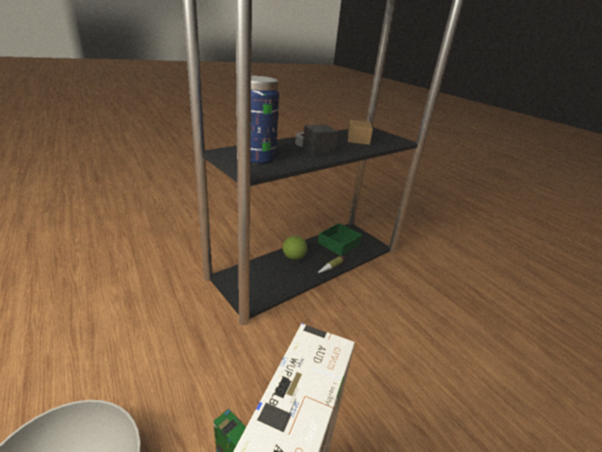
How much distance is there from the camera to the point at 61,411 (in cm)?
49.4

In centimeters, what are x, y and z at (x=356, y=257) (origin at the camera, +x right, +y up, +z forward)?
(15.2, -8.7, 96.2)

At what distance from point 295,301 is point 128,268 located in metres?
0.42

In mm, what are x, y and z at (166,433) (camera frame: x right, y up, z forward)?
(-206, -319, 535)

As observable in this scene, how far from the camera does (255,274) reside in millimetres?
863

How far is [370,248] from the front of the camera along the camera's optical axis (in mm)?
1008

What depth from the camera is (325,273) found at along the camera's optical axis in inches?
35.03

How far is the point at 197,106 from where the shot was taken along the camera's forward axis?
632 millimetres

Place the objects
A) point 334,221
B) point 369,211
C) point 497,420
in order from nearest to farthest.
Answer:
point 497,420 → point 334,221 → point 369,211

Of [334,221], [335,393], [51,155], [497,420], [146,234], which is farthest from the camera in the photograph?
[51,155]

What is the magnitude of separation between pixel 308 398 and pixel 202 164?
52.3 cm

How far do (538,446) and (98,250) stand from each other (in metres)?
1.02

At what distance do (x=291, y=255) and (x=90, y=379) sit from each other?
489mm

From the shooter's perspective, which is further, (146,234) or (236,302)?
(146,234)

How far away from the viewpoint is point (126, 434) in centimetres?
49.5

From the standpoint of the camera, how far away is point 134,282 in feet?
2.68

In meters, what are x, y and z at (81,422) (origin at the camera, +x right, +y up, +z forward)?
(-0.320, -0.286, 0.506)

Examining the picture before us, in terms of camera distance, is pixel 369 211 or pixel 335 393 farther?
pixel 369 211

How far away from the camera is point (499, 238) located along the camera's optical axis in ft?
3.73

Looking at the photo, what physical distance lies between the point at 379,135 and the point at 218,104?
179.4 cm

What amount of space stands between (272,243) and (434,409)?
0.57m

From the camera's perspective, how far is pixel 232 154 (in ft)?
2.24
